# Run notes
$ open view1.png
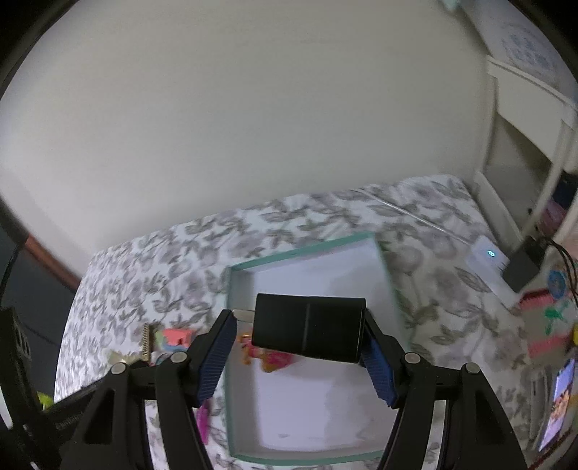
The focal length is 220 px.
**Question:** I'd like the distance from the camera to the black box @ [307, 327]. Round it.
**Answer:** Its depth is about 9 centimeters.

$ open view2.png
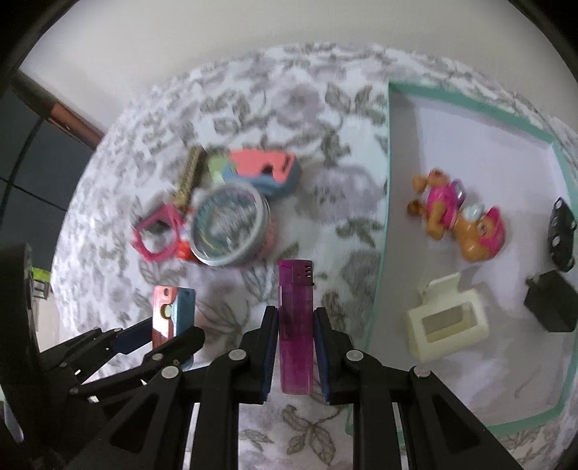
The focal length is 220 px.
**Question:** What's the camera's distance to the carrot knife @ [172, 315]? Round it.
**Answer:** 14 centimeters or so.

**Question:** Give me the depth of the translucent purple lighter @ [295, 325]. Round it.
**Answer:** Roughly 12 centimeters from the viewpoint.

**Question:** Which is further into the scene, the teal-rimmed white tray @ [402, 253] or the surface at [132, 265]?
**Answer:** The more distant is the surface at [132, 265].

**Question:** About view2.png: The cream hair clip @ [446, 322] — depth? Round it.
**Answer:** Approximately 12 centimeters.

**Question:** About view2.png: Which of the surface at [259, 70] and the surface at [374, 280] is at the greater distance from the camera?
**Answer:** That would be the surface at [259, 70].

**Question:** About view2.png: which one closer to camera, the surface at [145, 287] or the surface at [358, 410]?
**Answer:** The surface at [358, 410] is nearer the lens.

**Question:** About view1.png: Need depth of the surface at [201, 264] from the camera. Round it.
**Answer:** Its depth is about 42 centimeters.

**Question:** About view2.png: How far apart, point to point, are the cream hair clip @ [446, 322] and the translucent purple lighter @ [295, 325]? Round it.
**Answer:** Around 11 centimeters, point to point.

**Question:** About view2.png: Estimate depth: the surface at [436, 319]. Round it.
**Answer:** About 13 centimeters from the camera.

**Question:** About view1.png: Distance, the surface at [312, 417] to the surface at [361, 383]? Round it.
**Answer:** Estimated: 7 centimeters.

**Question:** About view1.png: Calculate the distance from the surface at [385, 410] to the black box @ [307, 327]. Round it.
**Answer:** Best guess: 21 centimeters.

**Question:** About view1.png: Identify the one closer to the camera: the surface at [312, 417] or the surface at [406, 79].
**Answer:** The nearer one is the surface at [312, 417].

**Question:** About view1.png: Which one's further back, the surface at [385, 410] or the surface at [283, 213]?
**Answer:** Looks like the surface at [283, 213].

